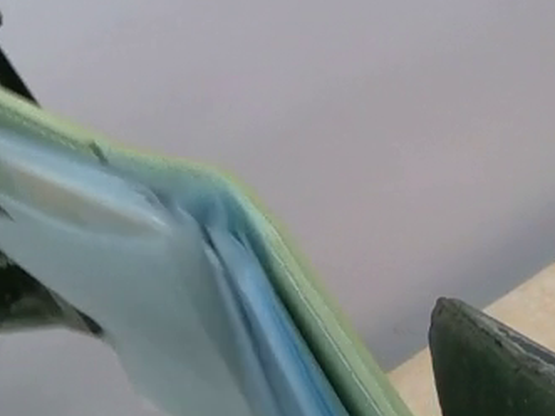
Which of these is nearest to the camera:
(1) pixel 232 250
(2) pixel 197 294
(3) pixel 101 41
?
(1) pixel 232 250

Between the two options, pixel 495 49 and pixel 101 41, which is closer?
pixel 101 41

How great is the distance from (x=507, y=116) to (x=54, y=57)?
18.31 inches

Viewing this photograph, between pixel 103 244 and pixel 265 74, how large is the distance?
565 millimetres

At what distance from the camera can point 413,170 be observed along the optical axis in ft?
2.534

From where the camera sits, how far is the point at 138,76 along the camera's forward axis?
0.665 meters

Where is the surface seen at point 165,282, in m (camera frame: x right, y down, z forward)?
(-0.022, 0.015, 0.142)

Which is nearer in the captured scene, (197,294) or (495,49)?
(197,294)

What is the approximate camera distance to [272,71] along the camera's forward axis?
698 mm

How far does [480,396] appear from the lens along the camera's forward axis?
124 millimetres

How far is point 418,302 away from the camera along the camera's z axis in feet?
2.720

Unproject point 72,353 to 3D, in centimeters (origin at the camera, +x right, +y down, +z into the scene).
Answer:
(-21.3, 15.0, 73.8)

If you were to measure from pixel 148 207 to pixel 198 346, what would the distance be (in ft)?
0.132

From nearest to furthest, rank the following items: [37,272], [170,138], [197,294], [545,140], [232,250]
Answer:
[232,250]
[197,294]
[37,272]
[170,138]
[545,140]

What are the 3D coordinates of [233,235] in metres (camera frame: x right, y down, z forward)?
(-0.007, 0.004, 0.115)

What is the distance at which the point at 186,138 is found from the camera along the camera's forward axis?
2.286ft

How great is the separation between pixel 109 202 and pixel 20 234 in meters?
0.056

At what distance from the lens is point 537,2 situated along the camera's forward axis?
75.0 cm

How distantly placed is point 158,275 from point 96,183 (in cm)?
2.2

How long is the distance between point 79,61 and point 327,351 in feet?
1.954

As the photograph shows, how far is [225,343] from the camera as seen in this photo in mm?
140

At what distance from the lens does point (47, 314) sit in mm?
221
